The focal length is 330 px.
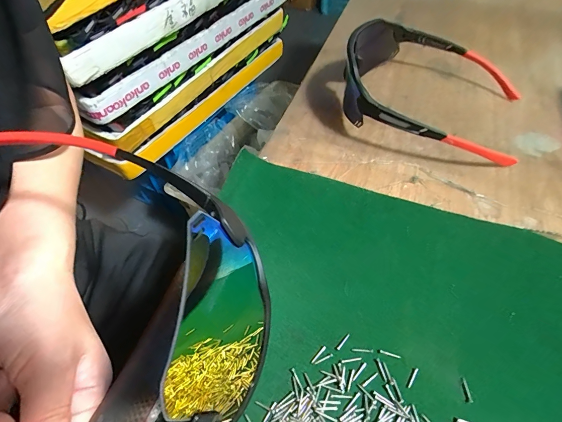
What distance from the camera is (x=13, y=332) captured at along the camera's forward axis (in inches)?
6.51

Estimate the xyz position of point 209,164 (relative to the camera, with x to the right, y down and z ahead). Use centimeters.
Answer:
(-20.0, -12.8, 90.5)

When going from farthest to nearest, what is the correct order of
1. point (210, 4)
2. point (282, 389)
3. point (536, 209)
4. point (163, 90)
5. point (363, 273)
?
point (163, 90)
point (210, 4)
point (536, 209)
point (363, 273)
point (282, 389)

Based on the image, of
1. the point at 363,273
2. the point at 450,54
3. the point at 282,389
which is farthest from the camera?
the point at 450,54

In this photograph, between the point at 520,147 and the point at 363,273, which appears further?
the point at 520,147

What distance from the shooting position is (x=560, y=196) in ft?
0.91

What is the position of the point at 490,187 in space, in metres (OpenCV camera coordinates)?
(0.176, -0.020, 0.275)

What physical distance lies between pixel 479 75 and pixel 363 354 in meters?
0.34

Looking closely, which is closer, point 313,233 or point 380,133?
point 313,233

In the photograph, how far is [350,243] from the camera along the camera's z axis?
24.4 cm

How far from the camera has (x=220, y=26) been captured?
30.51 inches

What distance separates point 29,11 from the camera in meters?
0.20

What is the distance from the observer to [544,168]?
29.8 cm

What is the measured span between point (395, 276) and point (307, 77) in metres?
0.24

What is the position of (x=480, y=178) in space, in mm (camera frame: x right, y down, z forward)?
(172, -28, 281)

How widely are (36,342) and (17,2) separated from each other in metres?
0.20

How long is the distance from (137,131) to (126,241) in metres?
0.42

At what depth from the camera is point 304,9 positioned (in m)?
1.96

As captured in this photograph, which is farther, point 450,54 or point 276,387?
point 450,54

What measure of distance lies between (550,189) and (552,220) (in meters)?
0.04

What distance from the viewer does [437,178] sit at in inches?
11.18

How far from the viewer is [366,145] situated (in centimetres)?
30.6

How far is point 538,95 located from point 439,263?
0.909 ft
